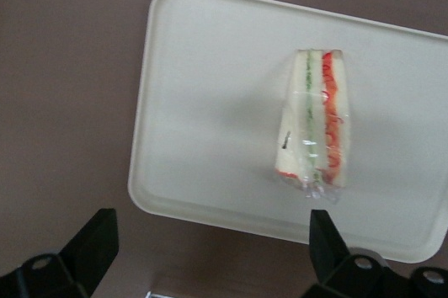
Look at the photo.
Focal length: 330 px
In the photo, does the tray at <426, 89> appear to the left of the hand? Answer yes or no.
No.
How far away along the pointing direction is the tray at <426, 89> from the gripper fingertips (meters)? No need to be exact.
0.19 meters.
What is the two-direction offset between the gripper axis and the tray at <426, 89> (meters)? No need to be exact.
Right by 0.21 meters and up by 0.04 meters.
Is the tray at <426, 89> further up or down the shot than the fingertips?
Up.
